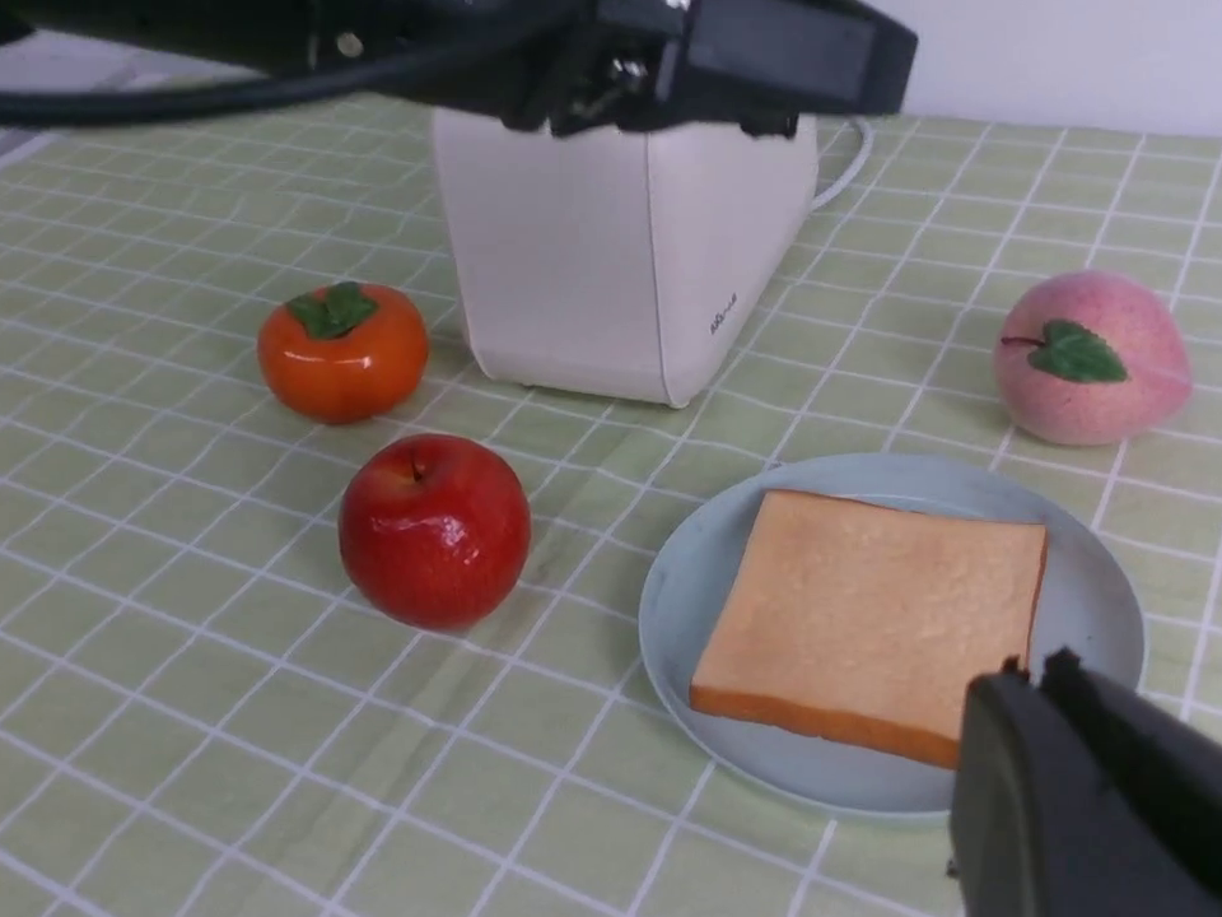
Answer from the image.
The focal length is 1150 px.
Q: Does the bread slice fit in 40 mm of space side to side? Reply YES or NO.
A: NO
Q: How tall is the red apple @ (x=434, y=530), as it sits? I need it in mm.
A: Around 70 mm
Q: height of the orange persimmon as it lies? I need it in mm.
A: Around 60 mm
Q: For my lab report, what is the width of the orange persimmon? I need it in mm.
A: Around 87 mm
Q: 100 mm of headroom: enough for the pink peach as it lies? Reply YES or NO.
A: YES
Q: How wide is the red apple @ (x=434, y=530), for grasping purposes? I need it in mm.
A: Around 78 mm
